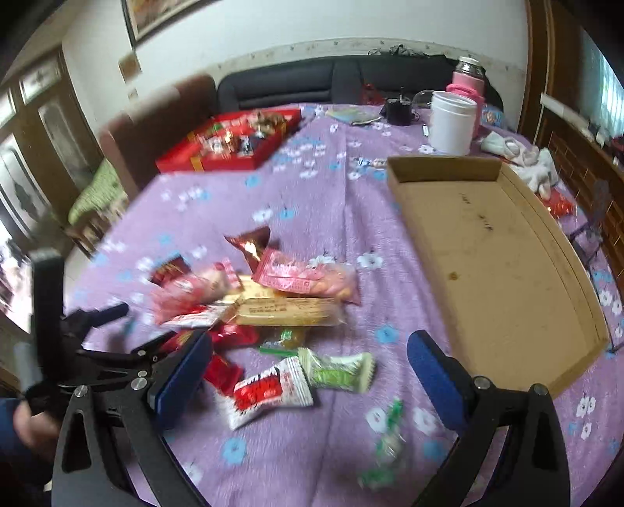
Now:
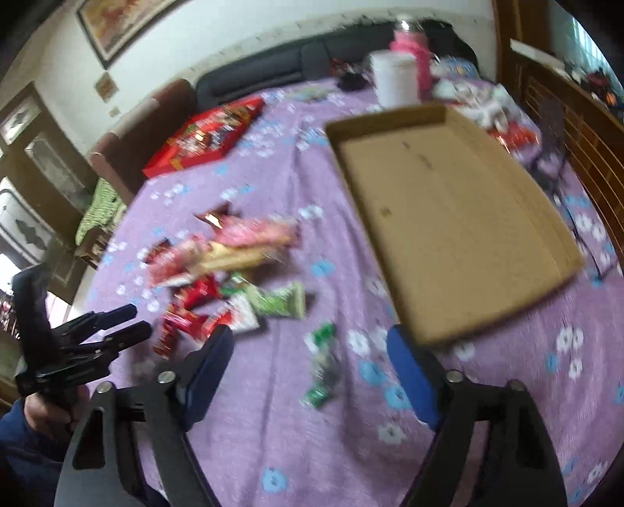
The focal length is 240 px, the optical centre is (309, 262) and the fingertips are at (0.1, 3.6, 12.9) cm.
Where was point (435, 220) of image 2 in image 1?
[497, 290]
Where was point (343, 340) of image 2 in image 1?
[409, 418]
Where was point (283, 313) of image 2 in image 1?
[345, 387]
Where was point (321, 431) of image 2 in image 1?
out of view
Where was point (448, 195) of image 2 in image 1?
[506, 263]
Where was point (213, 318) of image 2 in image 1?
[254, 383]
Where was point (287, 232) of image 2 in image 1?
[347, 284]
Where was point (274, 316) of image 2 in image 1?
[331, 388]
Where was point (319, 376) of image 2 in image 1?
[390, 460]
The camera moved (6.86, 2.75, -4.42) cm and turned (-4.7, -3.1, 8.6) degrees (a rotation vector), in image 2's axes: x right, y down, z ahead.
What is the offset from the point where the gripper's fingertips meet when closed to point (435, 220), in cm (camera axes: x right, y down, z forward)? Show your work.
Same point in image 1: (497, 290)
Lens distortion: too large to triangulate
Depth by eye ~ 21.7 cm
Right of the camera ~ 12.8 cm
Down from the camera ~ -4.2 cm
Offset = (right, down, depth) - fingertips = (12.8, -4.2, 21.7) - (0.1, 3.6, 12.9) = (12.7, -7.8, 8.8) cm
If I closed now, would that point be between the fingertips? no
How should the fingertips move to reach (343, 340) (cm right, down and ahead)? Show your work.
Same point in image 1: (409, 418)
Lens distortion: too large to triangulate
Depth by eye ~ 18.6 cm
Right of the camera ~ 2.7 cm
Down from the camera ~ 6.3 cm
Offset = (right, down, depth) - fingertips = (2.7, 6.3, 18.6) - (0.1, 3.6, 12.9) = (2.6, 2.7, 5.7) cm
If I closed now, would that point be between the fingertips? no
